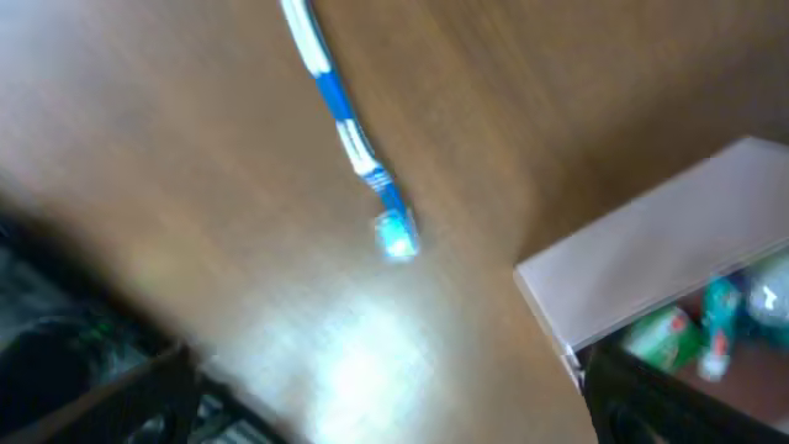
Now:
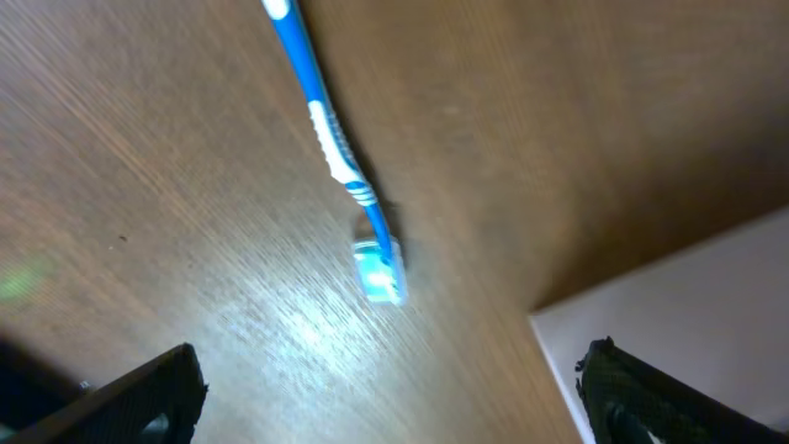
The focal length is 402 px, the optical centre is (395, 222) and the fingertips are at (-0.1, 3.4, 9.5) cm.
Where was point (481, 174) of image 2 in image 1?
[460, 159]
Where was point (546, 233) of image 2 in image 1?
[513, 198]
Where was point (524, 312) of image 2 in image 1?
[512, 262]
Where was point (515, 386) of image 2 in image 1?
[513, 327]
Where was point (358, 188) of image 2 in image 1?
[379, 172]
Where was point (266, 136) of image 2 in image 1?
[317, 145]
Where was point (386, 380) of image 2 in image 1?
[413, 326]
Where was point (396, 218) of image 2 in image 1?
[406, 194]
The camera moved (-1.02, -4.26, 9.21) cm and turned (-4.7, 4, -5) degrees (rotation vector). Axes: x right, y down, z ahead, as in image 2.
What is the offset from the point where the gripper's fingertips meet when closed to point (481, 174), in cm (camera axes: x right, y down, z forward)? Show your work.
Same point in image 1: (460, 159)
Lens distortion: small
Without the rotation = (460, 159) rotated by (4.7, -4, 5) degrees = (439, 130)
Shift in y = 130 − 174 = -44 px
Pixels from centre = 130 − 222 = -92 px
Depth = (focal length × move down − pixels from centre × move ahead) ÷ shift = (402 × (-4.26) − (-92) × 9.21) ÷ (-44) = (-1712.52 − (-847.32)) ÷ (-44) = -865.2 ÷ (-44) = 19.7 cm
Right of the camera = (x − centre x) × depth ÷ focal length = (481 − 395) × 19.7 ÷ 402 = 4.2 cm
Down from the camera = (y − centre y) × depth ÷ focal length = (174 − 222) × 19.7 ÷ 402 = -2.4 cm
Offset = (right, down, depth) − fingertips = (4.2, -2.4, 19.7) − (-0.1, 3.4, 9.5) = (4.3, -5.8, 10.2) cm
Is that point where the fingertips would close? no
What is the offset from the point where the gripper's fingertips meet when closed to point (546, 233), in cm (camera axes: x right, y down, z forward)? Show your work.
Same point in image 1: (513, 198)
Lens distortion: small
Without the rotation = (513, 198) rotated by (4.7, -4, 5) degrees = (487, 175)
Shift in x = 487 − 546 = -59 px
Pixels from centre = 487 − 395 = 92 px
Depth = (focal length × move right − pixels from centre × move ahead) ÷ shift = (402 × (-1.02) − 92 × 9.21) ÷ (-59) = (-410.04 − 847.32) ÷ (-59) = -1257.36 ÷ (-59) = 21.3 cm
Right of the camera = (x − centre x) × depth ÷ focal length = (546 − 395) × 21.3 ÷ 402 = 8.0 cm
Down from the camera = (y − centre y) × depth ÷ focal length = (233 − 222) × 21.3 ÷ 402 = 0.6 cm
Offset = (right, down, depth) − fingertips = (8.0, 0.6, 21.3) − (-0.1, 3.4, 9.5) = (8.1, -2.8, 11.8) cm
Is that point where the fingertips would close? no
